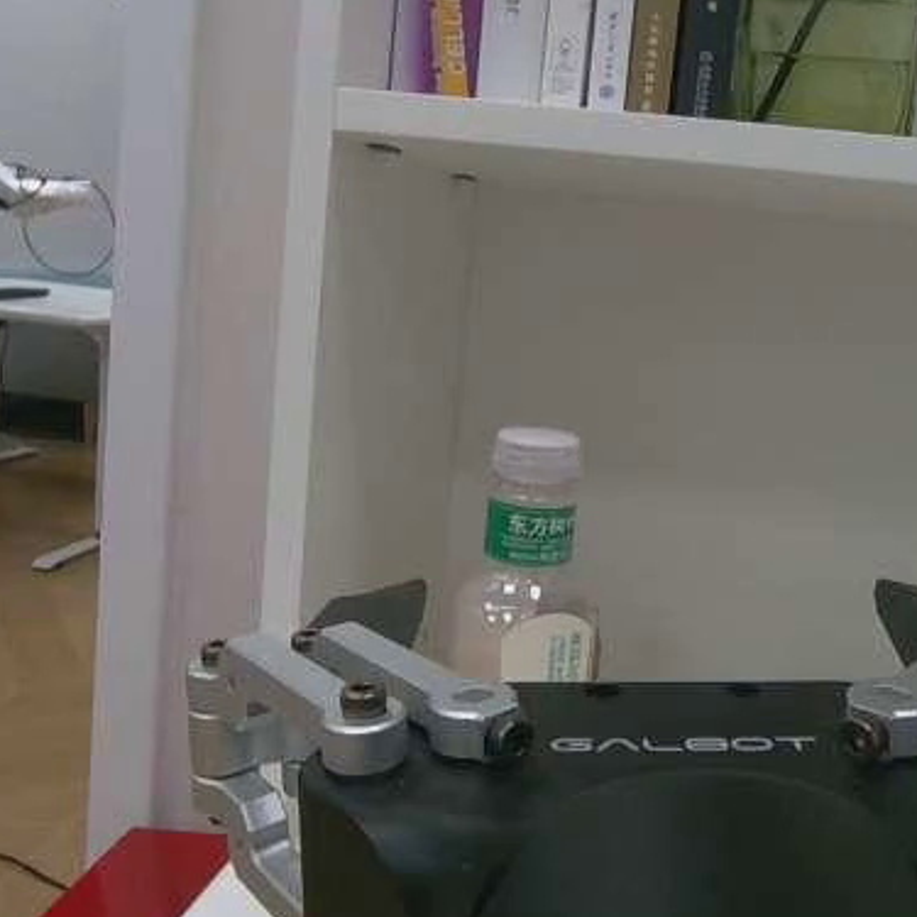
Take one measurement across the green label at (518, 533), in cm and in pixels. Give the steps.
Physical size ~ 3.8 cm
Edge pixels: (488, 531), (573, 539)
Apparent size = sqrt((573 - 488)**2 + (539 - 531)**2) = 85 px
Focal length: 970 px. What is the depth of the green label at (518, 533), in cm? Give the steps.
Depth = focal length * physical size / apparent size = 970 * 3.8 / 85 = 43.4 cm
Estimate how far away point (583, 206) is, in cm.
62.6
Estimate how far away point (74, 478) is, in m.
3.520
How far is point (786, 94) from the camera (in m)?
0.488
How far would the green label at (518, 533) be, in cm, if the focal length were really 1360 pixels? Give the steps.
Depth = focal length * physical size / apparent size = 1360 * 3.8 / 85 = 60.8 cm
